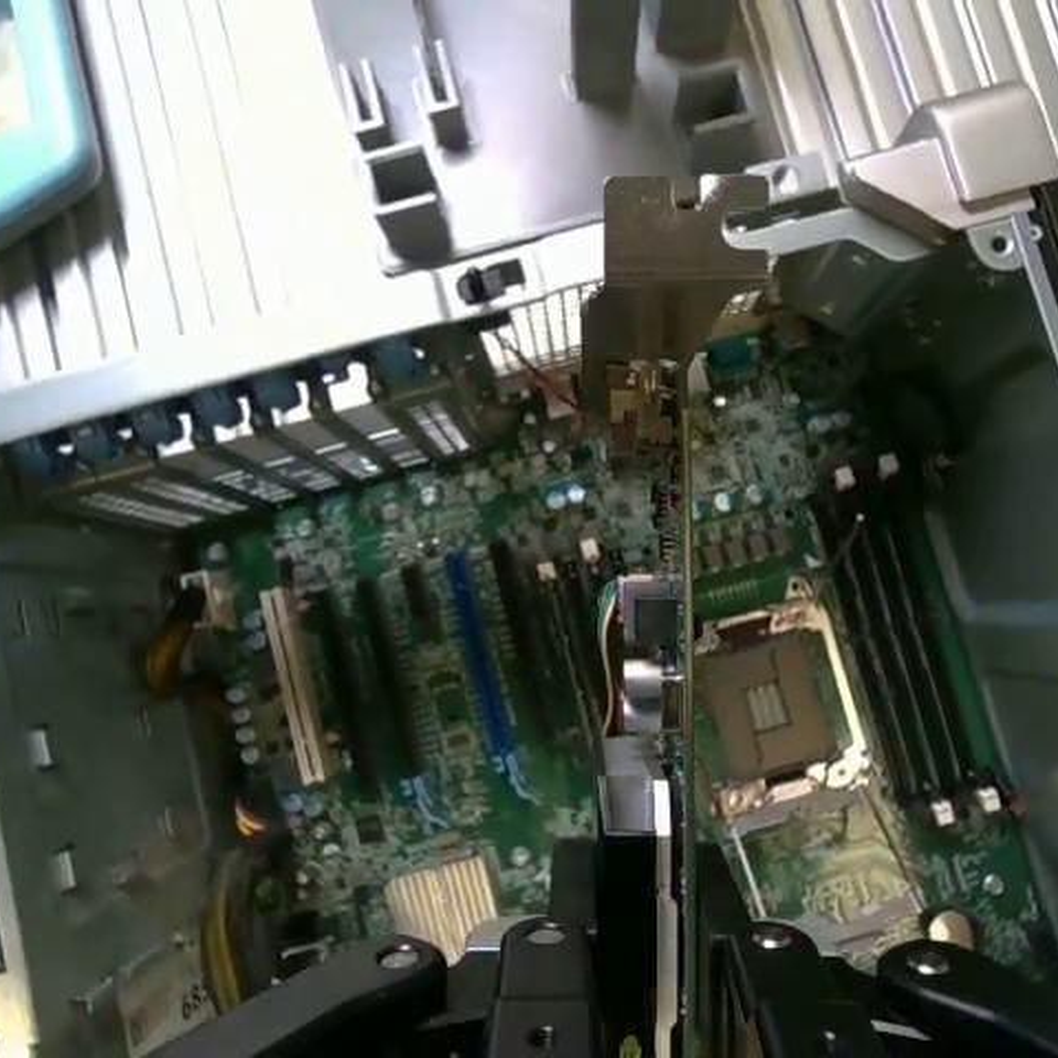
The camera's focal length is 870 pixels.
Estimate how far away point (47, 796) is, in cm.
26.5
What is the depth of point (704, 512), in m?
0.389
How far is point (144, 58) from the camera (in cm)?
44.6
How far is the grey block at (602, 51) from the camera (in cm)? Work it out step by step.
True span ≈ 3.1 cm
Endpoints: (571, 51), (635, 51)
Span in the image = 635 - 571 = 64 px
Depth = focal length * true span / span in the image = 870 * 3.1 / 64 = 42.1 cm
